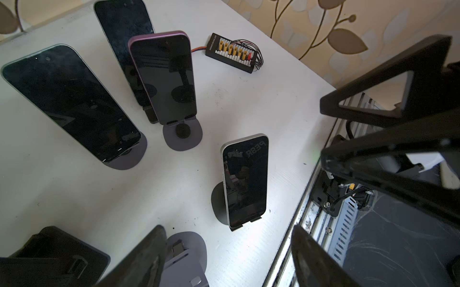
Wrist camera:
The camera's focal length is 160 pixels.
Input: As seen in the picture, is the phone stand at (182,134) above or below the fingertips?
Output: The phone stand at (182,134) appears above the fingertips in the picture.
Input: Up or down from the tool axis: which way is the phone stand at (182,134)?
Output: You'd move down.
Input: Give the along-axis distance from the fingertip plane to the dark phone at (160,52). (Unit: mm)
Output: Estimated 160 millimeters.
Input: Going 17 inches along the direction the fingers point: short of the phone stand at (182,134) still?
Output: nope
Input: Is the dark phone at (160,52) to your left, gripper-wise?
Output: yep
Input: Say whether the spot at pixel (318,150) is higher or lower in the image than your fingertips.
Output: In the image, the spot at pixel (318,150) appears higher than the fingertips.
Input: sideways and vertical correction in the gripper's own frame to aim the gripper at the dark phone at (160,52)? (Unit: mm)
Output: It's 84 millimeters to the left and 92 millimeters up.
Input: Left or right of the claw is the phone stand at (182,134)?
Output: The phone stand at (182,134)? left.
